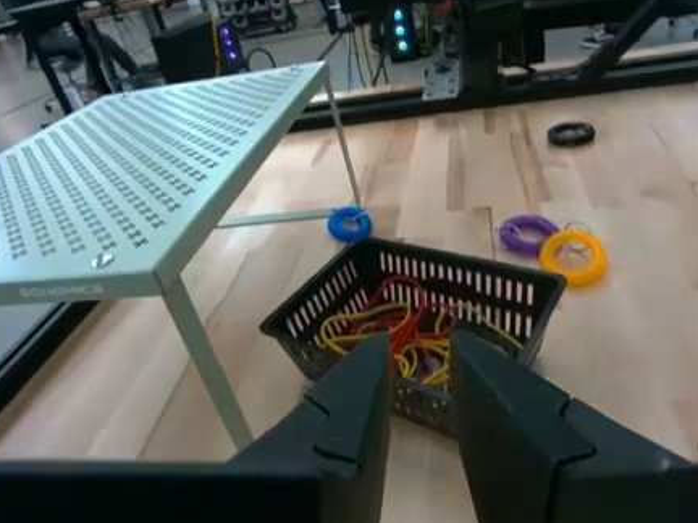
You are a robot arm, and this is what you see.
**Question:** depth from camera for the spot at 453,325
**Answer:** approx. 352 millimetres

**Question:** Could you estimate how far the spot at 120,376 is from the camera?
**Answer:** approx. 399 millimetres

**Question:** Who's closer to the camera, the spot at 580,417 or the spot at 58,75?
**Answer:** the spot at 580,417

